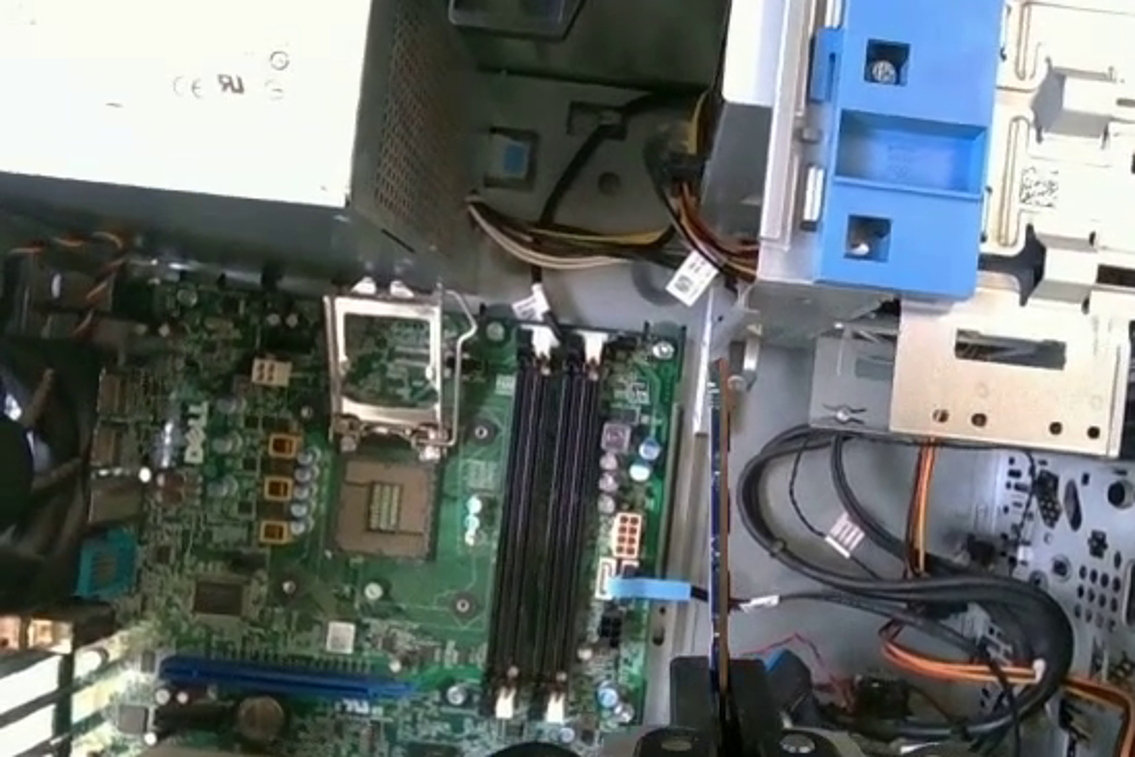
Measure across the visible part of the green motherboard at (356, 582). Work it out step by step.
True size ~ 22.1 cm
Endpoints: (134, 562), (647, 610)
Apparent size = sqrt((647 - 134)**2 + (610 - 562)**2) = 515 px
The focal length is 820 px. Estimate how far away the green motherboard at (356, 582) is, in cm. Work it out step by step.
Depth = focal length * true size / apparent size = 820 * 22.1 / 515 = 35.2 cm
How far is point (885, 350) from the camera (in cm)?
31.1
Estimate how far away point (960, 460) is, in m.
0.368
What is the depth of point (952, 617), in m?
0.368
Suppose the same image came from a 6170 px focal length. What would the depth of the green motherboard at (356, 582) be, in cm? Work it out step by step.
Depth = focal length * true size / apparent size = 6170 * 22.1 / 515 = 264.8 cm
